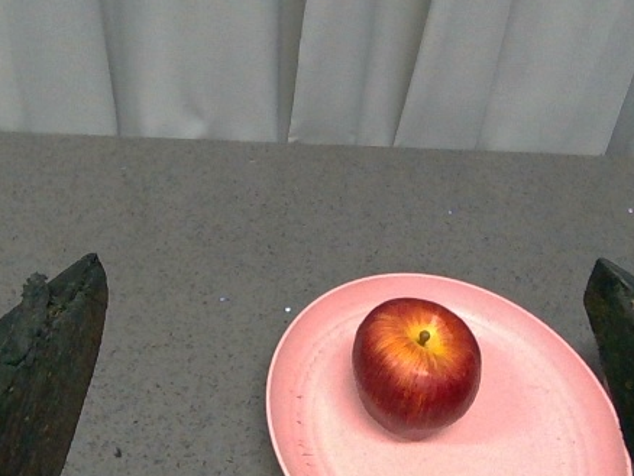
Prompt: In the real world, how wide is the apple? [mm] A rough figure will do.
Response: 80

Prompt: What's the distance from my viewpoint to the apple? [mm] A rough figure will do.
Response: 342

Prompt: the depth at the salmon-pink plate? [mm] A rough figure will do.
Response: 370

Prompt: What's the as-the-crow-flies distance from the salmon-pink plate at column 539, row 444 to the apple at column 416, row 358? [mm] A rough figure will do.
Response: 112

